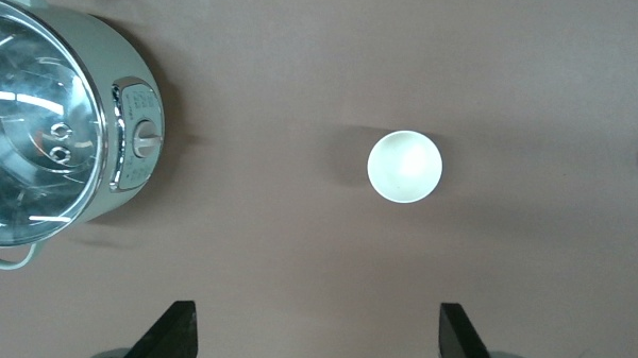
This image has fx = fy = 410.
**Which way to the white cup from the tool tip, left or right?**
Right

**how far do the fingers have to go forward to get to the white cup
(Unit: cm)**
31.3 centimeters

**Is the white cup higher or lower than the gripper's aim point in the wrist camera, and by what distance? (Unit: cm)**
Up: 4.6 centimeters

